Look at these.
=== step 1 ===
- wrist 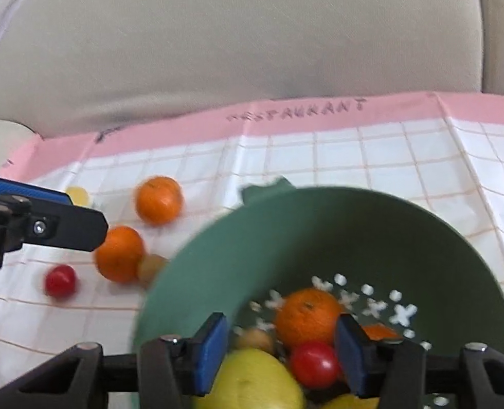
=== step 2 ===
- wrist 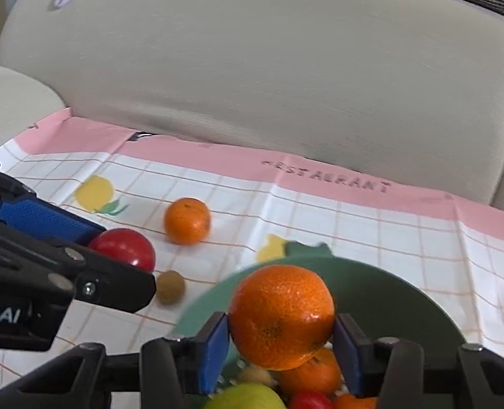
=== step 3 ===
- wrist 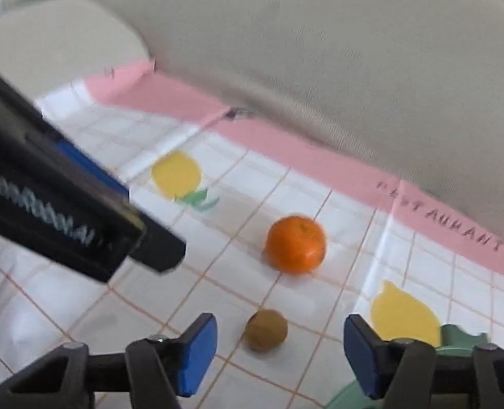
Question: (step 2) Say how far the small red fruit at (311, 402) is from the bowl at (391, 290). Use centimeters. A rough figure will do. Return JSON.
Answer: {"estimate_cm": 9}

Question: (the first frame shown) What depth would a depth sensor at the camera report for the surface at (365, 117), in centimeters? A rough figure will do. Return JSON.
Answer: {"estimate_cm": 42}

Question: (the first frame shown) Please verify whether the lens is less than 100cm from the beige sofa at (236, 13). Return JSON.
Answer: {"estimate": true}

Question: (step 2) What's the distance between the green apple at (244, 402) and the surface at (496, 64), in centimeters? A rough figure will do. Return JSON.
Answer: {"estimate_cm": 54}

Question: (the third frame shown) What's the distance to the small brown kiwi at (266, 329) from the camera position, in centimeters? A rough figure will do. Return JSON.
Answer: {"estimate_cm": 24}

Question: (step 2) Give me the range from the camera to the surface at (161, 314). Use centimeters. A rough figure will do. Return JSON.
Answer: {"estimate_cm": 31}

